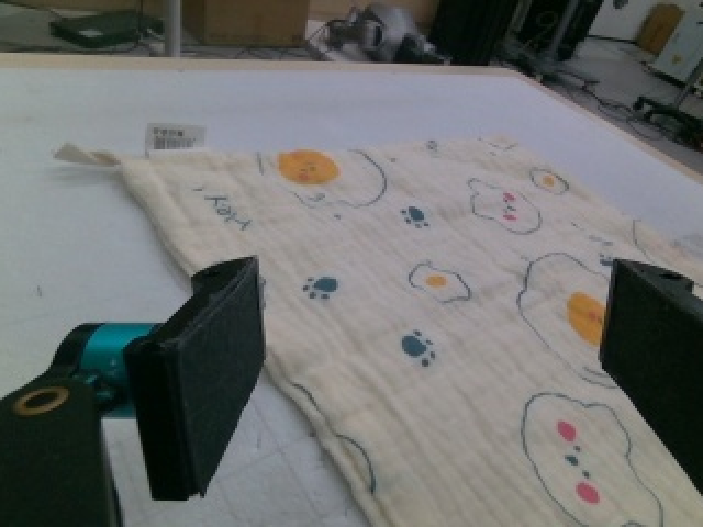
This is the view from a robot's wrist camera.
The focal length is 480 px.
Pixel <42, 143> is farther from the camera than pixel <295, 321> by five centimetres.
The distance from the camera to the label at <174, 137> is twenty-eight centimetres.
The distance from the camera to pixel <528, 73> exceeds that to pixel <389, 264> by two hundred ninety-five centimetres.
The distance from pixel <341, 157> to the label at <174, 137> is ten centimetres.
